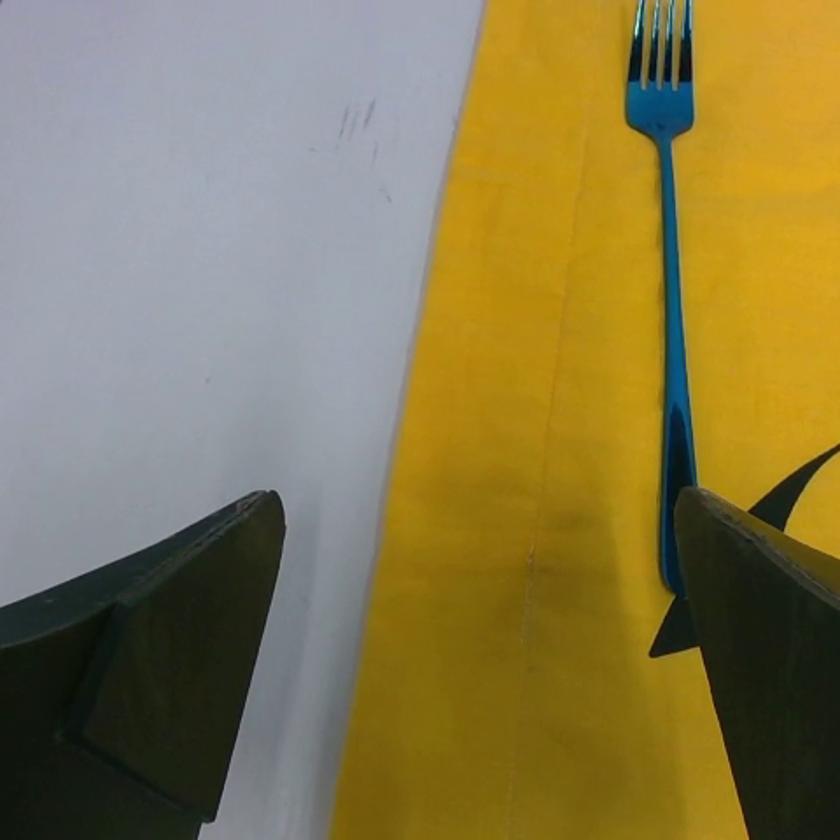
Question: What's the depth of the fork at (658,91) in this frame, in centimeters?
Answer: 23.9

Question: Which direction, left or right, aligns the end effector with the fork at (658,91)?
Answer: right

